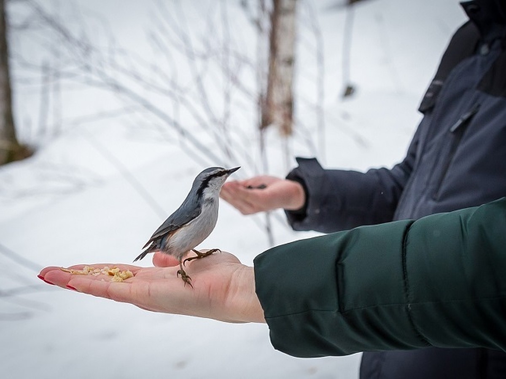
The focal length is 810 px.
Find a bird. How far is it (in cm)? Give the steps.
Location: (190, 220)
Endpoints: (170, 254), (222, 167)
Span in pixels = √((222 - 170)² + (254 - 167)²) = 101 px
True span ≈ 8.0 cm
Depth = focal length · true span / span in pixels = 810 · 8.0 / 101 = 64.2 cm
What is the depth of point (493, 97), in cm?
71.3
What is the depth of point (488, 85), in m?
0.727
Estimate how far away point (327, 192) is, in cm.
87.1
